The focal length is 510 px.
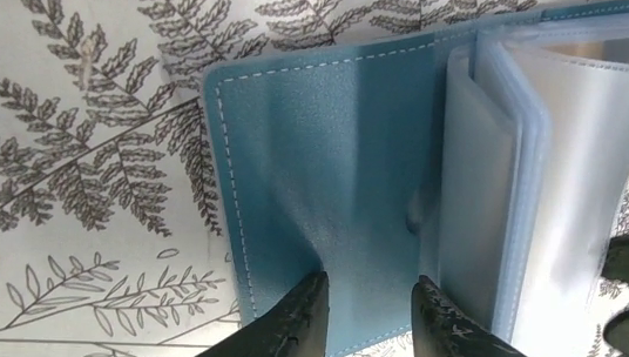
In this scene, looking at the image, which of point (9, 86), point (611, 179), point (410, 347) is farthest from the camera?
point (410, 347)

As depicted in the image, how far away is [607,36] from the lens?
0.15 m

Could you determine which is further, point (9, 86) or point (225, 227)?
point (225, 227)

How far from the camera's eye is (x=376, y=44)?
0.417 feet

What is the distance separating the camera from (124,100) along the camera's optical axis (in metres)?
0.11

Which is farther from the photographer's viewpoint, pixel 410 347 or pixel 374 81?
pixel 410 347

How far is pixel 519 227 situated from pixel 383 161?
4.1 centimetres

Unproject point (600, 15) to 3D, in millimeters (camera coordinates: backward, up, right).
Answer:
(-155, 52, 91)

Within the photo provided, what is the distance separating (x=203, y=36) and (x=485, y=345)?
0.09 meters

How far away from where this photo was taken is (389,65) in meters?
0.13

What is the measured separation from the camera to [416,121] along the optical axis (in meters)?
0.14

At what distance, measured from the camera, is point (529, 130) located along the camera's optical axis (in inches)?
4.29

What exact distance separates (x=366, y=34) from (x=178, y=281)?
0.08 m

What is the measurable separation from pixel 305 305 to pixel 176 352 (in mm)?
54

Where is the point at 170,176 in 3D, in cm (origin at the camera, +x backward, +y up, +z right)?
(-12.3, 0.0, -3.3)

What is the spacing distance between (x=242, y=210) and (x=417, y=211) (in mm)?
53

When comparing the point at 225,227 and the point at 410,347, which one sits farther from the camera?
the point at 410,347

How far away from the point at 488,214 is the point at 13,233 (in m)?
0.11

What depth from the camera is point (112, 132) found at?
0.376 ft

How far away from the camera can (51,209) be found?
116 mm

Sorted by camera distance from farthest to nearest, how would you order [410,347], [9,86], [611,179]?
1. [410,347]
2. [611,179]
3. [9,86]

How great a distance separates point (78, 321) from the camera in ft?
0.42

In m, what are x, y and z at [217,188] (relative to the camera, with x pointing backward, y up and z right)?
(-0.126, -0.003, -0.023)
